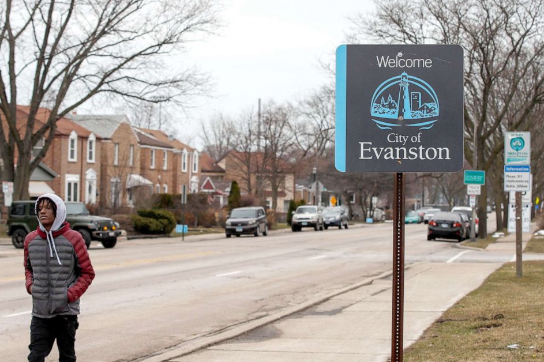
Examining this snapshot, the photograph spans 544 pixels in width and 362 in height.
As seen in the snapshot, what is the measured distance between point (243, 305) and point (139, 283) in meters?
3.74

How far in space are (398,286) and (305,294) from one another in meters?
10.4

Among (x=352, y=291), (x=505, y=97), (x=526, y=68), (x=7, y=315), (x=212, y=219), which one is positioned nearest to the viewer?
(x=7, y=315)

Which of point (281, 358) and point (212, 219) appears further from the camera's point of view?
point (212, 219)

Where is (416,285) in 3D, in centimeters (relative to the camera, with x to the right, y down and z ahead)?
(309, 223, 1678)

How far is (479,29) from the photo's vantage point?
3590 centimetres

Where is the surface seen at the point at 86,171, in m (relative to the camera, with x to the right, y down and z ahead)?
(-13.80, -0.71, 58.19)

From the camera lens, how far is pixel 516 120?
48.6 m

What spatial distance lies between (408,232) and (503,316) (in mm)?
42110

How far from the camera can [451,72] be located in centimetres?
569

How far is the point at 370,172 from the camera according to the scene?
5.69 meters

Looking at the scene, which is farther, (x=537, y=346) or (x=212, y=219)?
(x=212, y=219)

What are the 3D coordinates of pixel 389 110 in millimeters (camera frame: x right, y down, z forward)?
(842, -504, 5632)

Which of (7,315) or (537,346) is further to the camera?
(7,315)

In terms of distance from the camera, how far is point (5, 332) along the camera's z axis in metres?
10.4

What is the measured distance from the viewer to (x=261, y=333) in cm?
1065

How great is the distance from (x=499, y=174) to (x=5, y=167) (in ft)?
107

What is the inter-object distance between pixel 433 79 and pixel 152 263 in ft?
56.8

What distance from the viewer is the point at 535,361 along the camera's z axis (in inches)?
299

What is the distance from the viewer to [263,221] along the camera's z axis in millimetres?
43971

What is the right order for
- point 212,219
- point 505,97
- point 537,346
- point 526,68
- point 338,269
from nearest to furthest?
point 537,346
point 338,269
point 526,68
point 505,97
point 212,219

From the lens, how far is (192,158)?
255 feet

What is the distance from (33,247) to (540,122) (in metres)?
47.6
